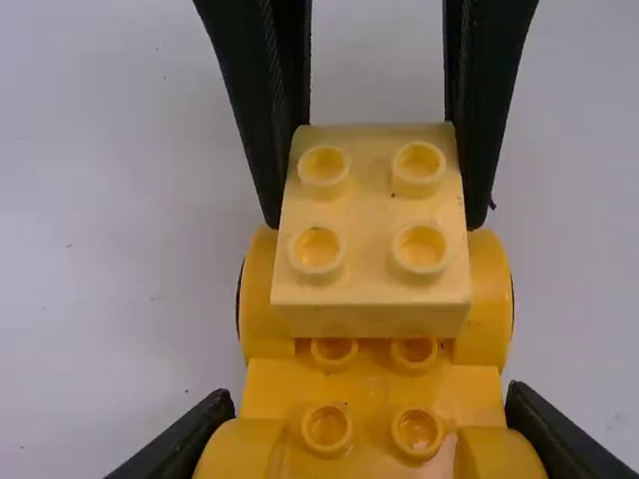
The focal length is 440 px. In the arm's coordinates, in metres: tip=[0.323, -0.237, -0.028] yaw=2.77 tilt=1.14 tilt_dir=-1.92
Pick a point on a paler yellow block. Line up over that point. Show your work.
Paler yellow block: at (370, 248)
Where the gripper would land: (368, 409)
Error right in the image ≈ 0.003 m
Error up in the image ≈ 0.014 m
Image right, in the arm's axes = (cos(yaw), sin(yaw)) = (cos(2.77), sin(2.77)) = (-0.932, 0.363)
Image up, in the arm's axes = (-sin(yaw), cos(yaw)) = (-0.363, -0.932)
Move = error right * image right + error up * image up = 0.003 * (-0.932, 0.363) + 0.014 * (-0.363, -0.932) = (-0.008, -0.012) m
Goal = tip + move = (0.323, -0.237) + (-0.008, -0.012) = (0.315, -0.249) m
Length of the move = sqrt((-0.008)^2 + (-0.012)^2) = 0.014 m
Lined up already (within 0.02 m)? 0.014 < 0.02, so yes
